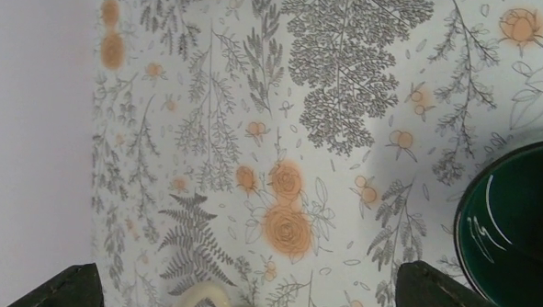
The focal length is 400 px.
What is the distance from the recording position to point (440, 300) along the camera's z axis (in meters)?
0.076

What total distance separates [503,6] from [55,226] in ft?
1.509

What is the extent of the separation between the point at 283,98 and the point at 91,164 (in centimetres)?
27.0

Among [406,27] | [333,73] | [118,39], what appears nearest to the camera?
[406,27]

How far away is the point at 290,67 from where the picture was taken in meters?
0.312

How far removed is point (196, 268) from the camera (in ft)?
1.297

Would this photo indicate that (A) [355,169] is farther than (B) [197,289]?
No

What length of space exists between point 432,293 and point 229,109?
0.930 feet

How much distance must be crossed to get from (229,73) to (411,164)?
0.539ft

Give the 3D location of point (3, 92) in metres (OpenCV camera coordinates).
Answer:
(-0.256, -0.058, 0.355)

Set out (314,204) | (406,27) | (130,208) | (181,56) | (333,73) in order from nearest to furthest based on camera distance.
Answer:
(406,27) → (333,73) → (314,204) → (181,56) → (130,208)

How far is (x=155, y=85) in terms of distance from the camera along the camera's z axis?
1.271ft

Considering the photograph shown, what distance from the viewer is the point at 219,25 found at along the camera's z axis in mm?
339

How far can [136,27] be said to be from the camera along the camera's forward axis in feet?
1.279

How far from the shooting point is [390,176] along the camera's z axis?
0.939ft

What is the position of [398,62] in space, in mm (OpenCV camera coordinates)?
(84, -61, 272)

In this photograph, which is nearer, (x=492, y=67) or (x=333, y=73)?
(x=492, y=67)

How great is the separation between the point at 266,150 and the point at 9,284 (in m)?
0.314

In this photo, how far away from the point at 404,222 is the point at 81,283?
243 mm

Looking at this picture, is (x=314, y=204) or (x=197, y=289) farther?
(x=197, y=289)

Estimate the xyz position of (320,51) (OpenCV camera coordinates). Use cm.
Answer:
(3.6, -7.7, 29.8)

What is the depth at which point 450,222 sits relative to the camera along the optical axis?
10.68 inches

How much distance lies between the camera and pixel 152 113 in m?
0.396
